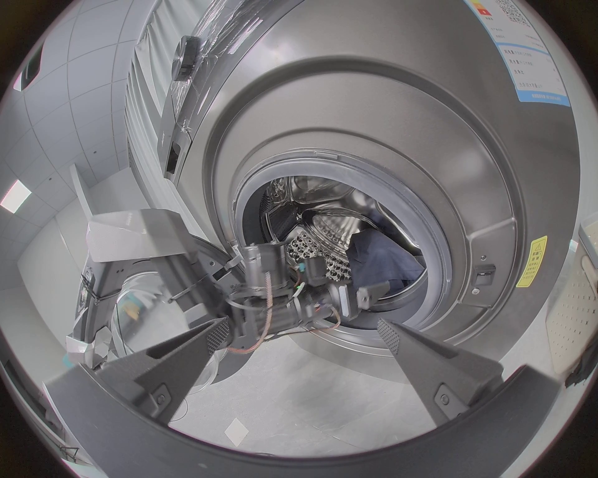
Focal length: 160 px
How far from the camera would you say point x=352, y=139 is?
It's roughly 10.7 cm from the lens.
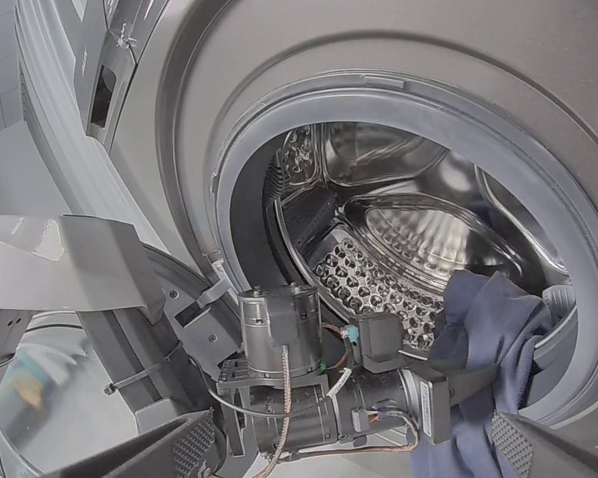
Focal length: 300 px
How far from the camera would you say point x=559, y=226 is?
It's roughly 9.6 cm from the lens.
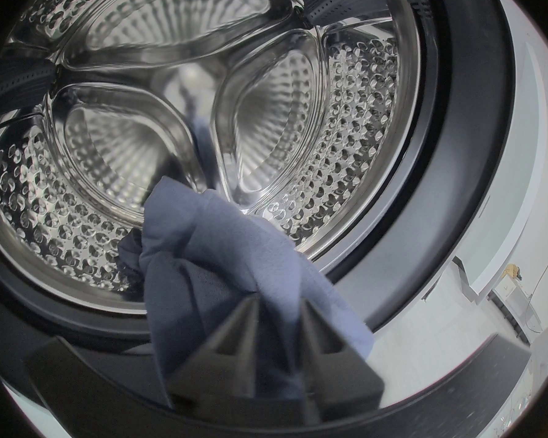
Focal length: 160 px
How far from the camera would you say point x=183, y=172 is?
It's roughly 23.8 cm from the lens.
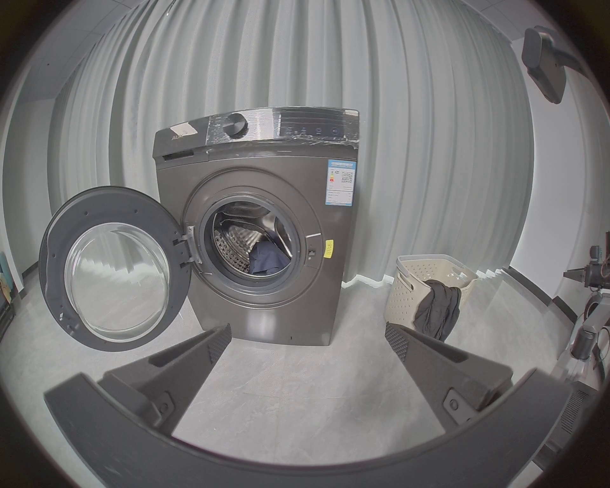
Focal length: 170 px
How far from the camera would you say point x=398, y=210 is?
It's roughly 89.9 cm from the lens.
